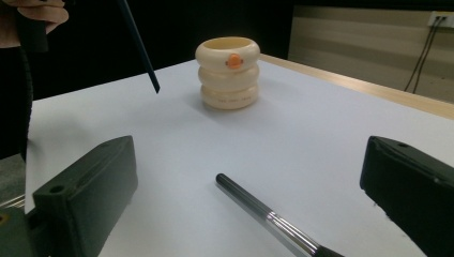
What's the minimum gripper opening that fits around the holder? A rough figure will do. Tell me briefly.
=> The holder: about 0.10m.
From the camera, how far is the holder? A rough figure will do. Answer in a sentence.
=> Its depth is about 0.35m.
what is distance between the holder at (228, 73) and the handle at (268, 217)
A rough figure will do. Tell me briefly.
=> Around 0.22m.
